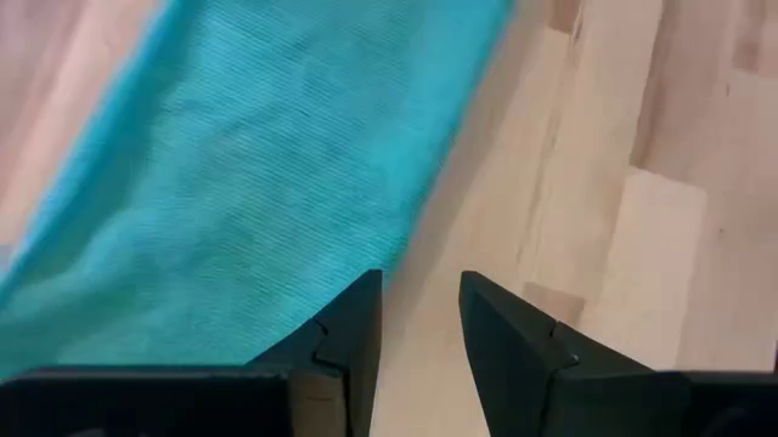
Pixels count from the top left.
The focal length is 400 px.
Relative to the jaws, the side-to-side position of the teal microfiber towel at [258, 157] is 6.7 cm to the left.
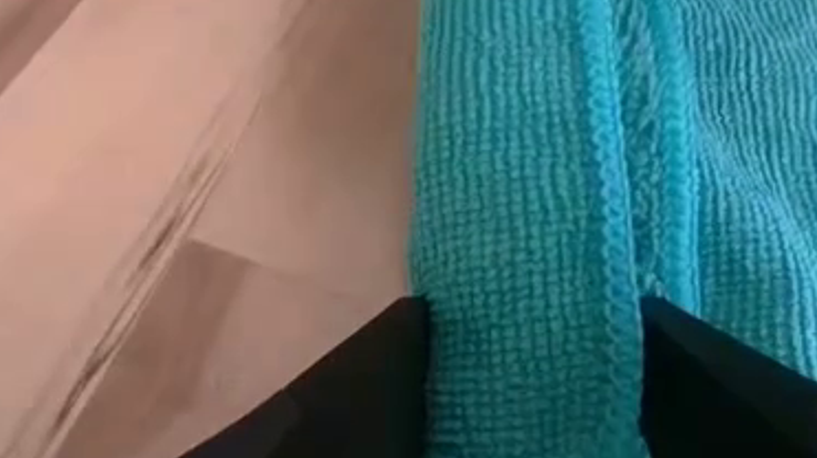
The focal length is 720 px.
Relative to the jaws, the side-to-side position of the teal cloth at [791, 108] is 5.0 cm to the right.
